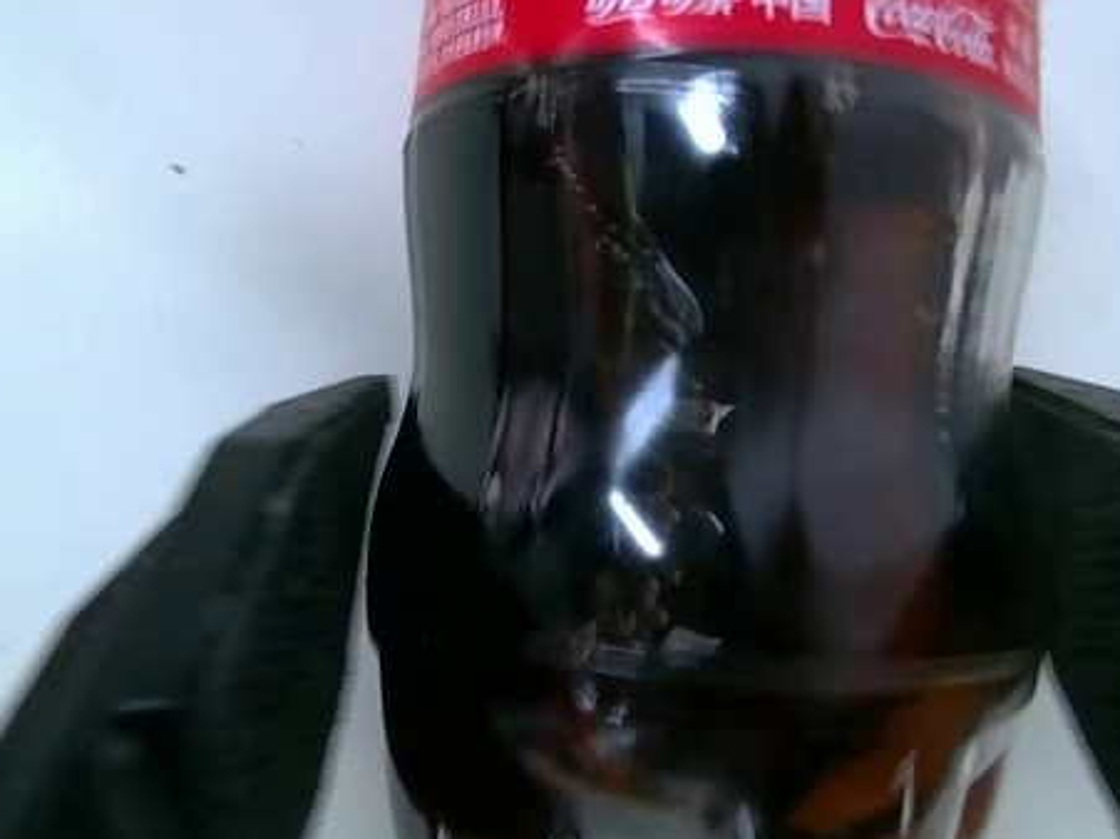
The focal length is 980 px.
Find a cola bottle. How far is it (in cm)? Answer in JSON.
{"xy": [704, 616], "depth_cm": 7.0}
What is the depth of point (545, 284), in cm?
7.7
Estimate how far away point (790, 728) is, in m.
0.069
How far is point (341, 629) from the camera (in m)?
0.083
